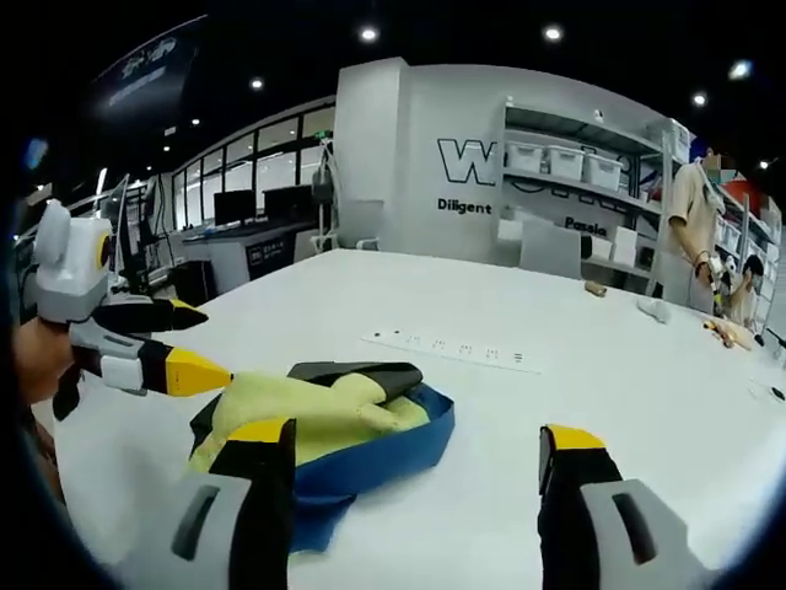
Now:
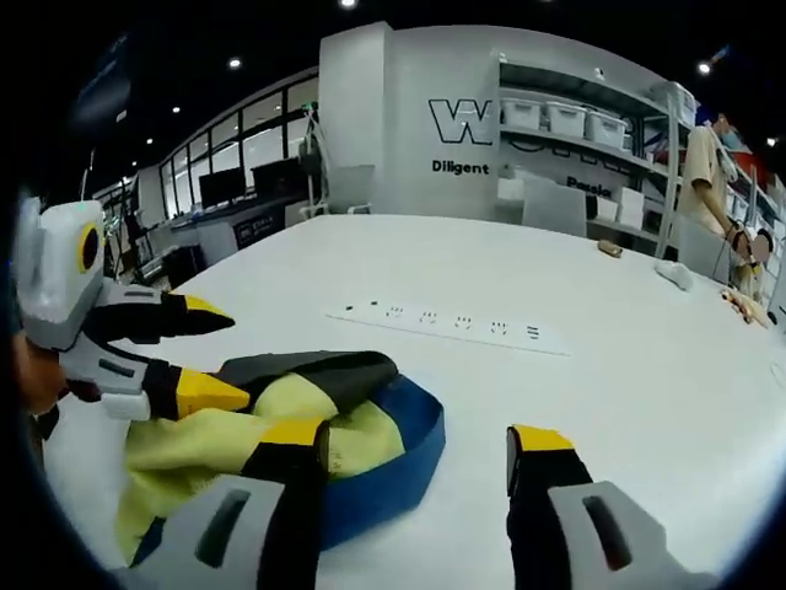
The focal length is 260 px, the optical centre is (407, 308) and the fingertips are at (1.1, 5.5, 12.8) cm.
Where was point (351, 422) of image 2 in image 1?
[388, 407]
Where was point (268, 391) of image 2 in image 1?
[338, 382]
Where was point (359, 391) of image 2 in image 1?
[400, 387]
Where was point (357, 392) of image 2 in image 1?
[399, 388]
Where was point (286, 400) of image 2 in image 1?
[355, 388]
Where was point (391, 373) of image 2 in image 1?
[418, 378]
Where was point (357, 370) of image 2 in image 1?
[400, 373]
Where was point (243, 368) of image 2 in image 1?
[311, 368]
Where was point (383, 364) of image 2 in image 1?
[414, 371]
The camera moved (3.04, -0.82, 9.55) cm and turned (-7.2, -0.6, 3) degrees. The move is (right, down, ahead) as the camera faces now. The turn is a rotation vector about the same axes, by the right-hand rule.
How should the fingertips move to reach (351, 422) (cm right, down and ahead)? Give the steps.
Same point in image 1: (388, 407)
Lens distortion: too large to triangulate
Depth by eye: about 16.0 cm
Right of the camera: about -3.7 cm
Down from the camera: about 7.6 cm
Offset = (right, down, depth) - fingertips = (-3.7, 7.6, 16.0) - (1.1, 5.5, 12.8) = (-4.8, 2.1, 3.2) cm
Would closing now pinch that exact spot? no
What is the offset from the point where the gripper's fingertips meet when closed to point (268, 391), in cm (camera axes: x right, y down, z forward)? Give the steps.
Same point in image 1: (338, 382)
Lens distortion: too large to triangulate
Depth by eye: about 14.4 cm
Right of the camera: about -8.9 cm
Down from the camera: about 5.3 cm
Offset = (right, down, depth) - fingertips = (-8.9, 5.3, 14.4) - (1.1, 5.5, 12.8) = (-10.0, -0.2, 1.6) cm
Would closing now pinch that exact spot? no
